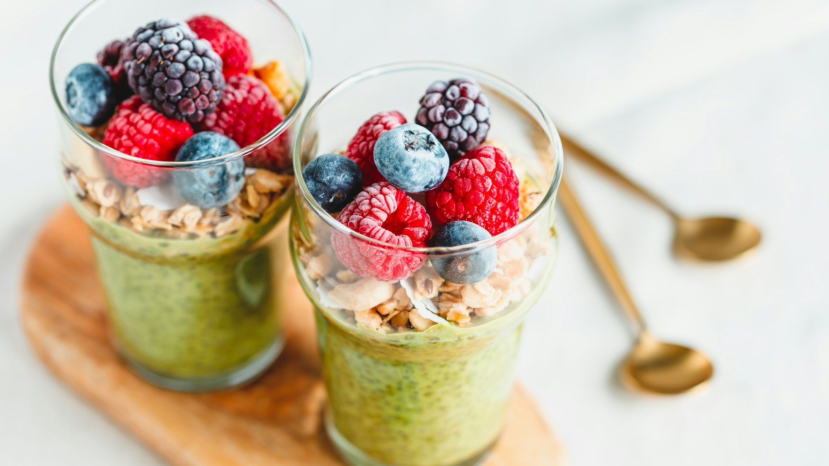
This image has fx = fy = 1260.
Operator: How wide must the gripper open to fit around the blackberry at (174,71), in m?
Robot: approximately 0.020 meters
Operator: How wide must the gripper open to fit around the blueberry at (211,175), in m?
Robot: approximately 0.017 meters
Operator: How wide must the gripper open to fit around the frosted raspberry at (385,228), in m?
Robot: approximately 0.020 meters
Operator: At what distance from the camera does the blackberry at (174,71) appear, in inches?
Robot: approximately 11.7 inches
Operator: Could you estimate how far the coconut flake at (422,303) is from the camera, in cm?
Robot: approximately 28.1 centimeters
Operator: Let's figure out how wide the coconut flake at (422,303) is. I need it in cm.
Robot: approximately 0.4 centimeters
